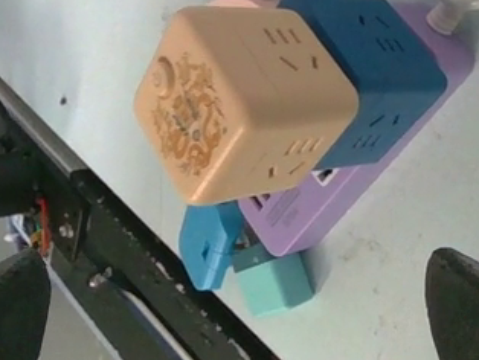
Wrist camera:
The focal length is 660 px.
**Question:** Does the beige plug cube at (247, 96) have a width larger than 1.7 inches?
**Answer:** Yes.

